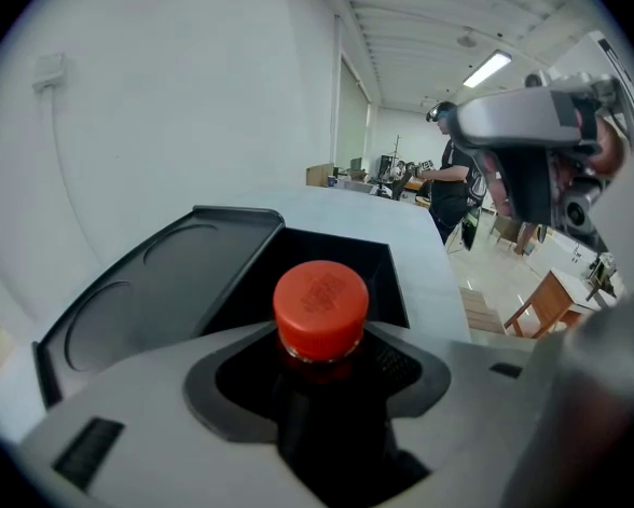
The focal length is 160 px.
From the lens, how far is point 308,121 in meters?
1.061

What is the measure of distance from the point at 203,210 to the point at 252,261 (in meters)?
0.132

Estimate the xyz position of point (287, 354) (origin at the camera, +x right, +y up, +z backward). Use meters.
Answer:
(-0.017, -0.059, -0.086)

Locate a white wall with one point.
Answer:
(151, 109)

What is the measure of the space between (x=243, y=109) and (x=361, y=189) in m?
1.596

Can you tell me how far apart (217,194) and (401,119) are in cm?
528.2

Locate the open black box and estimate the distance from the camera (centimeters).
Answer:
(341,257), 18.9 centimeters

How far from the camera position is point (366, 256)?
7.20 inches

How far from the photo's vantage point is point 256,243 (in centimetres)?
14.4

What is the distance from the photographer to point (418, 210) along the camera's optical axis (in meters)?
0.446

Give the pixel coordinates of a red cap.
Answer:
(321, 310)

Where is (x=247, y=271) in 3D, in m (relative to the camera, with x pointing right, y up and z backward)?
(-0.053, -0.014, -0.118)

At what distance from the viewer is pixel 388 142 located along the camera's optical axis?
3877 millimetres

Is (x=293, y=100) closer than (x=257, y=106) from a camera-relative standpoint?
No

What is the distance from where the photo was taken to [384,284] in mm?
163

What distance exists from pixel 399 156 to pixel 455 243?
10.348 feet

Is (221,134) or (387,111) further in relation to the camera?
(387,111)

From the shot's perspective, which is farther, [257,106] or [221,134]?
[257,106]

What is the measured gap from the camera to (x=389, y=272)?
15.2 cm

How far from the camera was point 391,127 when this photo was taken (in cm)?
362.2
